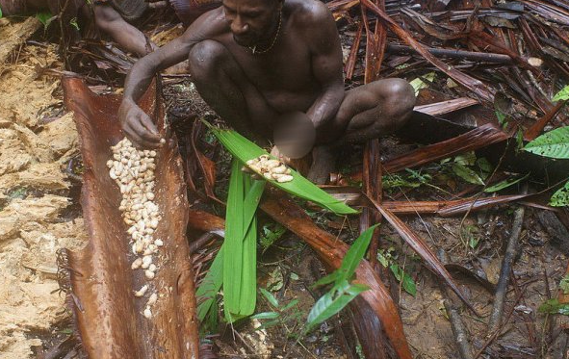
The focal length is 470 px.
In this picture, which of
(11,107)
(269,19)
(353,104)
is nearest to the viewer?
(269,19)

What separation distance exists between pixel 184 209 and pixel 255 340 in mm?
700

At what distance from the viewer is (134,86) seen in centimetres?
250

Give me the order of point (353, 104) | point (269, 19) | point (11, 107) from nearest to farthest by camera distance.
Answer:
point (269, 19), point (353, 104), point (11, 107)

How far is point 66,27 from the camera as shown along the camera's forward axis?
3494mm

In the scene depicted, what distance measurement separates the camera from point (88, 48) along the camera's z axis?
137 inches

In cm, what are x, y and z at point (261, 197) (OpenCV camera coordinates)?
(-12, 10, 248)

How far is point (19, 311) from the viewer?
2.15m

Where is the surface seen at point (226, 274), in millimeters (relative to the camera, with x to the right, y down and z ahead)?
(-266, 437, 2180)

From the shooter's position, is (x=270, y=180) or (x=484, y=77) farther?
(x=484, y=77)

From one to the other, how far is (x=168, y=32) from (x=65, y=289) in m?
2.44

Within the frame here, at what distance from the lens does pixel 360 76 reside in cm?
322

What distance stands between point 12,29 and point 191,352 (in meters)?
2.96

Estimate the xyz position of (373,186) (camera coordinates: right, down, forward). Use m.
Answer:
(0.49, 0.04, 2.60)

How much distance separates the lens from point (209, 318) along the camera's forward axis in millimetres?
2157

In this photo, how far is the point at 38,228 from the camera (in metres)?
2.43

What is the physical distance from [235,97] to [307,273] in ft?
3.38

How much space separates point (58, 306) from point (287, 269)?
1086 mm

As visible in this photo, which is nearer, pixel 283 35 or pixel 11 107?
pixel 283 35

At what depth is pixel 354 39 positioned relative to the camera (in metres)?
3.42

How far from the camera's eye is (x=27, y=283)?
225 cm

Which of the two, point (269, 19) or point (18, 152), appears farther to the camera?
point (18, 152)

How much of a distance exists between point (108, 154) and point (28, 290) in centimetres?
81
